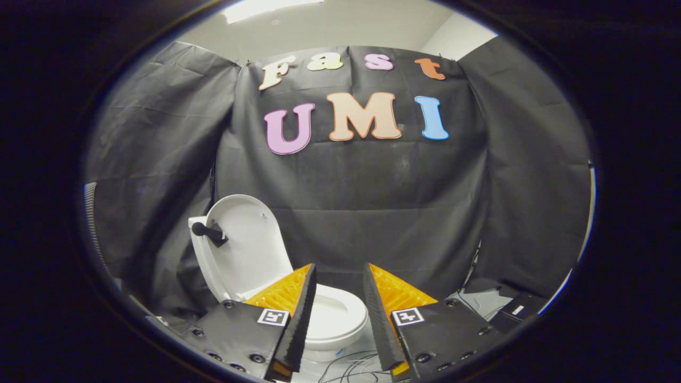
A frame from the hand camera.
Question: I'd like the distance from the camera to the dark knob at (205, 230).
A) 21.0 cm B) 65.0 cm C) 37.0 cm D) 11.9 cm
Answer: C)

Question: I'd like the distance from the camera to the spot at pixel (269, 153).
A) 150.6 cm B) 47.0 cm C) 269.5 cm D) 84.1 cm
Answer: D)

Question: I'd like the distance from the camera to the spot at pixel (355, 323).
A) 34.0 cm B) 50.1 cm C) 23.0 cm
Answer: A)

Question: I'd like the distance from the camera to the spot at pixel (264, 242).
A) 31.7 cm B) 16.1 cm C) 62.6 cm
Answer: C)

